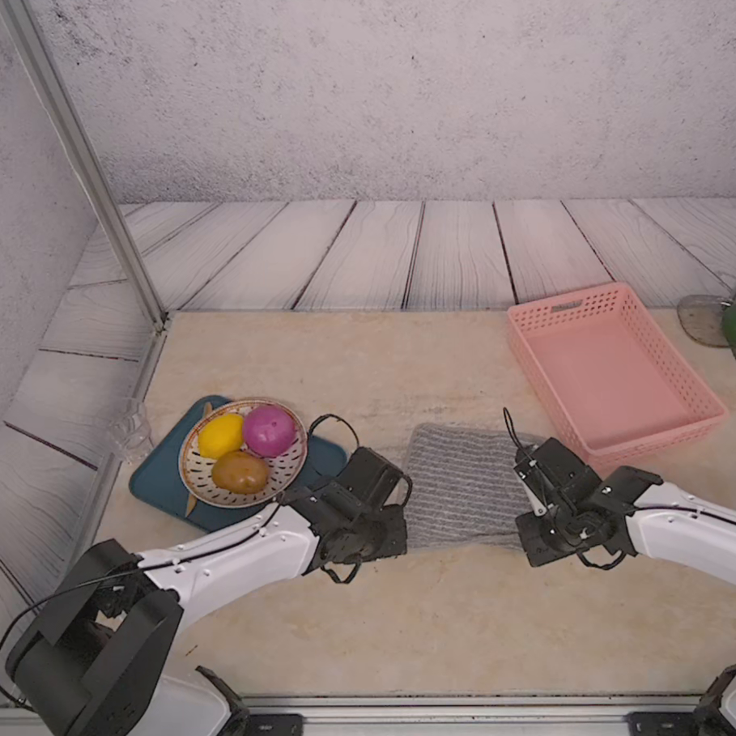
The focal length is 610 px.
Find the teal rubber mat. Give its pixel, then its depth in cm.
(160, 478), 99.1 cm
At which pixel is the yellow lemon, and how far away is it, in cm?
(222, 434), 99.7 cm
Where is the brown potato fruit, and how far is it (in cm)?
(242, 472), 94.0 cm
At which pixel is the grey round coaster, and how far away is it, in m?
(704, 317), 1.229 m
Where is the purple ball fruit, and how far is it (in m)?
(269, 429), 0.975 m
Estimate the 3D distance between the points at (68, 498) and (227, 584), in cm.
59.3
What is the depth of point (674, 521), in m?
0.56
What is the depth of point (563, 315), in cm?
117.9
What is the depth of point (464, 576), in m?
0.90
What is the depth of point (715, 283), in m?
1.23
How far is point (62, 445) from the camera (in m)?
0.94
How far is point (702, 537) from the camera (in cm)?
53.9
